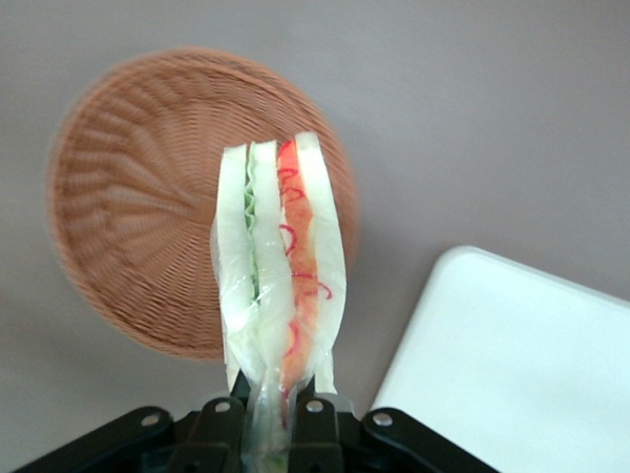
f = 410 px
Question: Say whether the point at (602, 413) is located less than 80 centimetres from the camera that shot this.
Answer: Yes.

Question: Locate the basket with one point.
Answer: (141, 206)

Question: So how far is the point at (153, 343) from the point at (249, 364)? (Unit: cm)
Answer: 30.8

